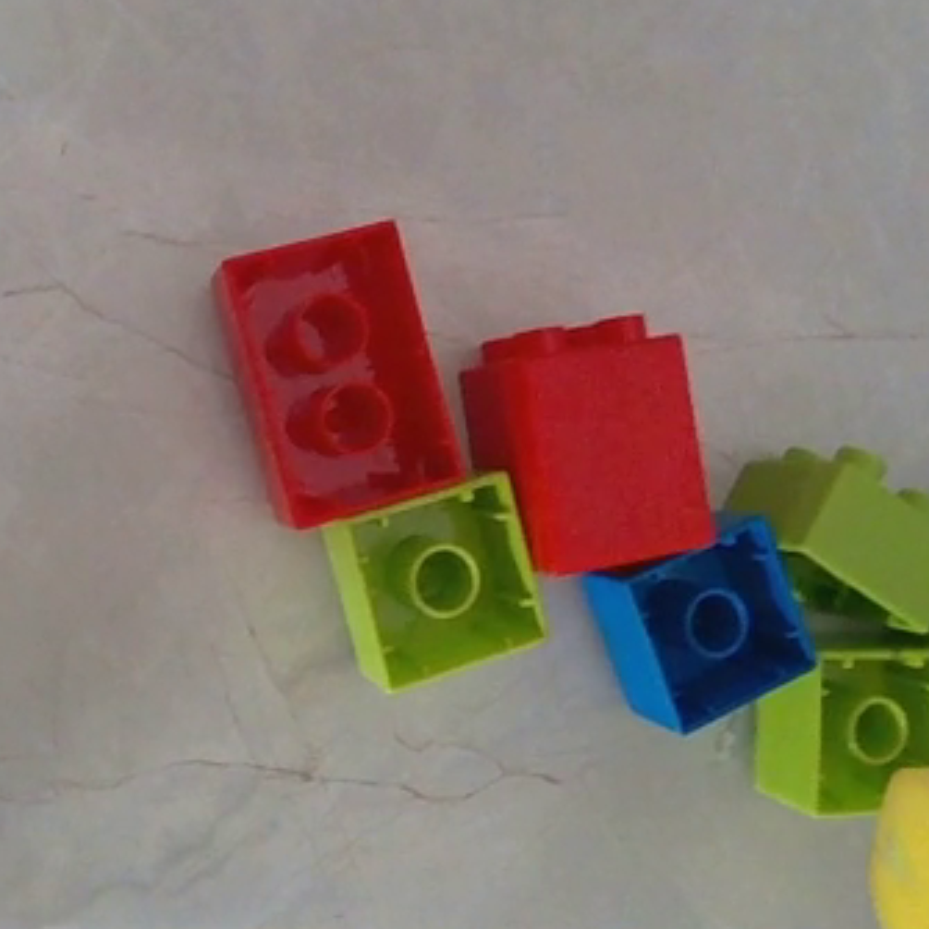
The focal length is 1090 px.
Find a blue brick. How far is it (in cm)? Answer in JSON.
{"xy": [705, 630], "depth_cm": 20.7}
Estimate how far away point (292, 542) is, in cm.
20.8
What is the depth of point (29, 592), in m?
0.20
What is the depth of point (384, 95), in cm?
21.5
